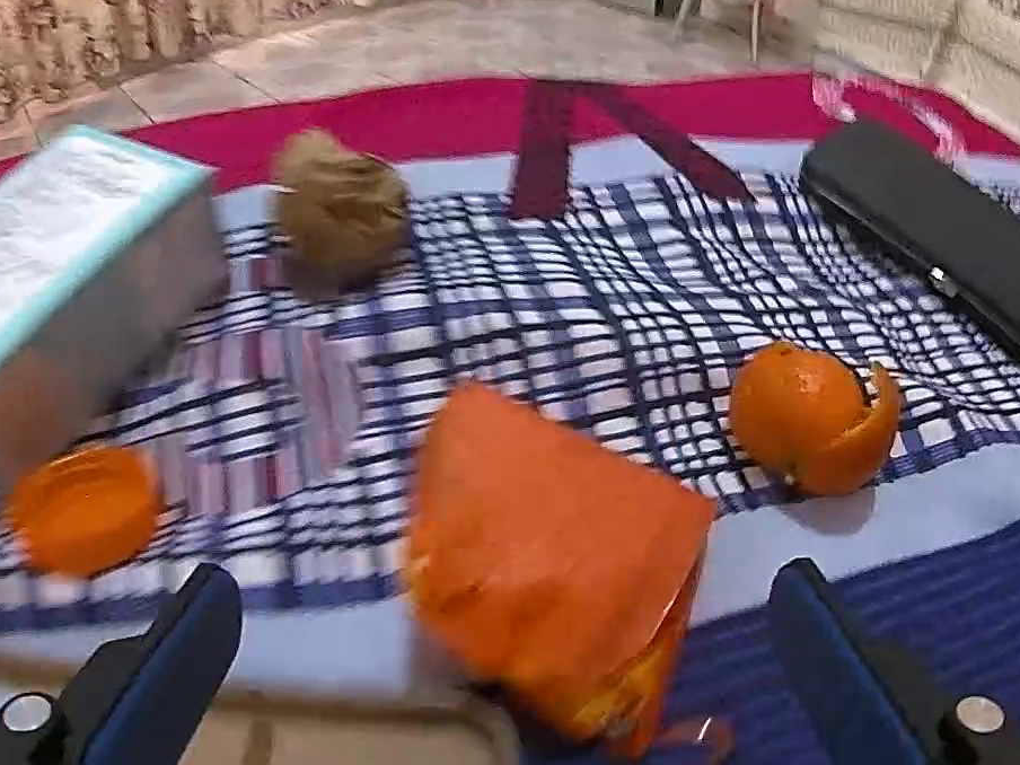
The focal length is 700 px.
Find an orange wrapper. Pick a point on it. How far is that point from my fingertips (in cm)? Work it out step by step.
Where the fingertips would meet: pixel (499, 563), depth: about 13.1 cm
Orange wrapper: pixel (559, 556), depth: about 13.6 cm
Forward = object depth - fingertip depth = 13.6 - 13.1 = 0.5 cm
Right of the fingertips: about 1.2 cm
Down from the fingertips: about 0.0 cm
Distance = sqrt(forward^2 + right^2 + down^2) = sqrt(0.5^2 + 1.2^2 + 0.0^2) = 1.3 cm
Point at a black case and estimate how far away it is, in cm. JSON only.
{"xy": [953, 263], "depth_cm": 22.9}
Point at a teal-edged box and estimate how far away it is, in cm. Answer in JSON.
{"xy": [40, 274], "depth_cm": 15.5}
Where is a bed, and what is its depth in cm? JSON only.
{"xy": [1010, 624], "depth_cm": 14.3}
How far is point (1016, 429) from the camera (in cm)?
19.1
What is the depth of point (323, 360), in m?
0.19
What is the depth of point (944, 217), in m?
0.24
